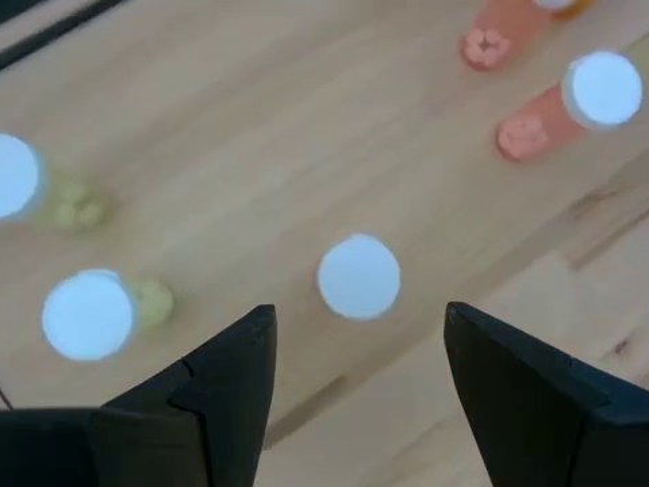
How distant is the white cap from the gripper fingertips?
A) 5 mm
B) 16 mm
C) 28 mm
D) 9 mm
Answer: C)
